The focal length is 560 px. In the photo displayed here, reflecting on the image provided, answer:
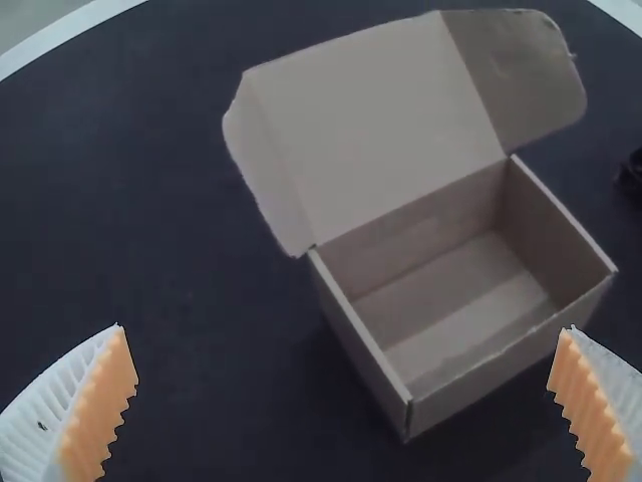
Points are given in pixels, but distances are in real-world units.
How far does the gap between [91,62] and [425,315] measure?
2.011ft

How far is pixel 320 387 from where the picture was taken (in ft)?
1.32

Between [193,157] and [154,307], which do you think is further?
[193,157]

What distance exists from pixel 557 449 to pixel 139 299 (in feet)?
1.20

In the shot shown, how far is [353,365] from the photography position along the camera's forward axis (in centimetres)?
40.8

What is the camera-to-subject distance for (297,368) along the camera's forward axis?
412mm

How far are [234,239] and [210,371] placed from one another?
12.6 centimetres

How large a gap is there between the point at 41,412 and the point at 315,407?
0.31 meters

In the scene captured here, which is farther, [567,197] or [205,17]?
[205,17]

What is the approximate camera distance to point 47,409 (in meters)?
0.09

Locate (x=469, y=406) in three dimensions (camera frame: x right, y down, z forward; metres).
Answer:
(0.091, 0.113, 0.383)

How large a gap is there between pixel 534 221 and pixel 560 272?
4.5 cm

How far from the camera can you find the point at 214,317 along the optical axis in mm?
441

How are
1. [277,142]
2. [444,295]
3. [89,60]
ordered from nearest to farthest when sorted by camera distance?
1. [277,142]
2. [444,295]
3. [89,60]

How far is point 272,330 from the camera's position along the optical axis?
43.1 cm

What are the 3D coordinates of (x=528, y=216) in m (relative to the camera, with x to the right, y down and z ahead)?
(0.142, -0.027, 0.413)

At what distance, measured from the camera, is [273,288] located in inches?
17.86

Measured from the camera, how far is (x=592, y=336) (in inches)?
15.95

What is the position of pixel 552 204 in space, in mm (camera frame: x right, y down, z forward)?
(149, -34, 375)

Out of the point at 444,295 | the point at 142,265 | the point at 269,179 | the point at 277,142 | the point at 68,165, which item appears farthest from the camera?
the point at 68,165

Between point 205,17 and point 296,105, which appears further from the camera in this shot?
point 205,17

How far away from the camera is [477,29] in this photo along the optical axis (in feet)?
1.19

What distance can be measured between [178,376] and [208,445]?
65 millimetres
